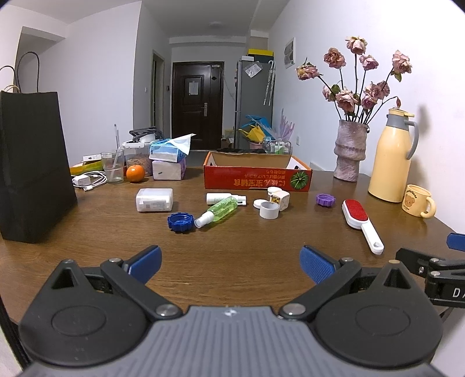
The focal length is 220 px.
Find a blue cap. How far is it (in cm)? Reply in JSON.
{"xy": [180, 221], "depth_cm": 42.6}
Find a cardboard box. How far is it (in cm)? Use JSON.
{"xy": [226, 170], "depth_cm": 63.0}
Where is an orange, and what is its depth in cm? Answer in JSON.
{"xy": [136, 173], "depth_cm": 67.4}
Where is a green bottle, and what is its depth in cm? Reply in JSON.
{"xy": [228, 204], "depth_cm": 49.7}
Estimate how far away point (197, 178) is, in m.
0.741
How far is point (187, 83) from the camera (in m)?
4.446
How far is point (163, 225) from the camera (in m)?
0.444
